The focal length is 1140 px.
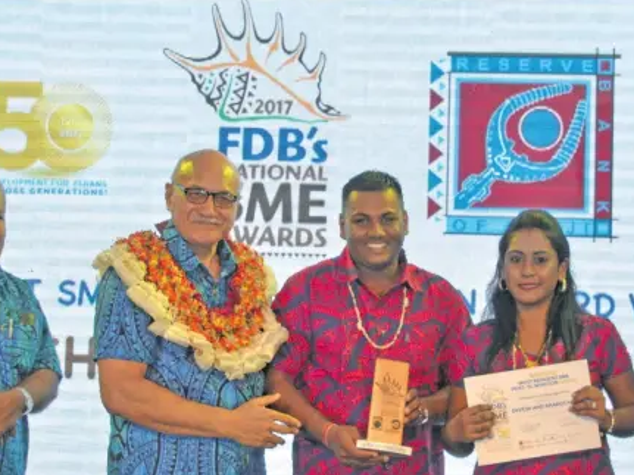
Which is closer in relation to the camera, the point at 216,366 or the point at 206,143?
the point at 216,366

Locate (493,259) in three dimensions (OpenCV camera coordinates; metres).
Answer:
(0.78, 0.10, 5.03)

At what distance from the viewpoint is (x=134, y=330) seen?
138 inches

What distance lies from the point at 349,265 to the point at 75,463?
195 centimetres

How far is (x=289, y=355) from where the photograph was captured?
384cm

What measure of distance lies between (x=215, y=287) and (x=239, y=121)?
5.44 feet

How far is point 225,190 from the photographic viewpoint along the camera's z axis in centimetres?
360

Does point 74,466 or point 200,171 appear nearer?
point 200,171

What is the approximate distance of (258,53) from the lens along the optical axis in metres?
5.18

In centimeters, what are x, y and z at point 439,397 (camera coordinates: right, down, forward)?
(40, 53, 377)

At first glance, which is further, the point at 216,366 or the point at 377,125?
the point at 377,125

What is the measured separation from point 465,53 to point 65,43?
1.81 meters

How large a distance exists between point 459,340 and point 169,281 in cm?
97

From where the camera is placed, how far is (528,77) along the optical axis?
504 centimetres

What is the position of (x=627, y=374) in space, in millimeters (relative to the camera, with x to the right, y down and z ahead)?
(999, 441, 3632)

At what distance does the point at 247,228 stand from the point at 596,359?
1993mm

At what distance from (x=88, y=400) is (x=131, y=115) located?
1294 mm

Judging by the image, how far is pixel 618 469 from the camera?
16.2 ft

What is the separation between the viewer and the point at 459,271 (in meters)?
5.05

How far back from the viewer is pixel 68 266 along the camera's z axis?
17.1 ft

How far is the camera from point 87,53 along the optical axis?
5.24m
